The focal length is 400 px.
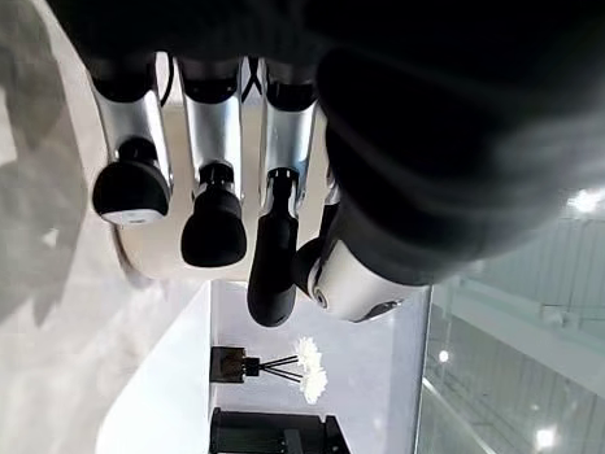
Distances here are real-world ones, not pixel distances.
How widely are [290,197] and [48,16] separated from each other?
0.094m

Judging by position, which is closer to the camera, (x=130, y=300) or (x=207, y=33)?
(x=207, y=33)

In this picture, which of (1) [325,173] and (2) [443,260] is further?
(1) [325,173]

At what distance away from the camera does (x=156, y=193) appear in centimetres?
12.1

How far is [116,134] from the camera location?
4.58 inches

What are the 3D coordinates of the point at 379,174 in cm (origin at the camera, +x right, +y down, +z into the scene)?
(1.2, -0.8, 6.4)

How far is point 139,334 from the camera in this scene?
0.220 m

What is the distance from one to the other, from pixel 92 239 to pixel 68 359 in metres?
0.048

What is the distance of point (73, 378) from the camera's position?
14.1 cm

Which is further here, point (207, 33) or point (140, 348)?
point (140, 348)

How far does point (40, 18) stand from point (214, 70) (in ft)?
0.184

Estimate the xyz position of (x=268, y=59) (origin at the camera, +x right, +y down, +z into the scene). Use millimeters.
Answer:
(-6, -28, 72)

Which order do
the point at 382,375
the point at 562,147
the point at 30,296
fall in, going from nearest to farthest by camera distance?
the point at 562,147, the point at 30,296, the point at 382,375

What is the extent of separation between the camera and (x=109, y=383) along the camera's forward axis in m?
0.176

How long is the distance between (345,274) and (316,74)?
47 millimetres

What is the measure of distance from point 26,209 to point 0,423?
61 millimetres

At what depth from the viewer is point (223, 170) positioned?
14.6 centimetres

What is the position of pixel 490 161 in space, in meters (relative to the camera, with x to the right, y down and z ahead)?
(0.024, -0.008, 0.055)

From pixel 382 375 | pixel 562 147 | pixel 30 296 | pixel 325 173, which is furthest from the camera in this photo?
pixel 382 375

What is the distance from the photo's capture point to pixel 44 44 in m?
0.123

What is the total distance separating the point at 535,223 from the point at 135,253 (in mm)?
176

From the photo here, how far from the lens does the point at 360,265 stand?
0.283ft

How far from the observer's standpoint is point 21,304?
0.111m
